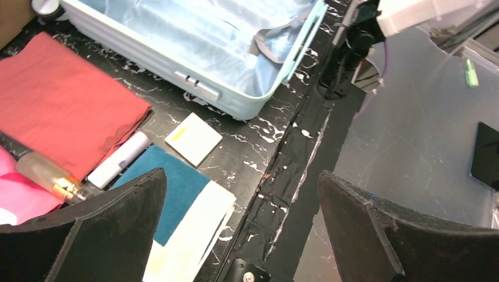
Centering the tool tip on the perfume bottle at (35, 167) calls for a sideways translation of 321 mm to the left.
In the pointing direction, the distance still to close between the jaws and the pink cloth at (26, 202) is 86 mm.
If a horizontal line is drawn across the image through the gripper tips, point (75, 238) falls below it.
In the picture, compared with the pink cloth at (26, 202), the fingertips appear higher.
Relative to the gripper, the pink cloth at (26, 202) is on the left.
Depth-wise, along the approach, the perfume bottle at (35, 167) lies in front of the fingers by 137 mm.
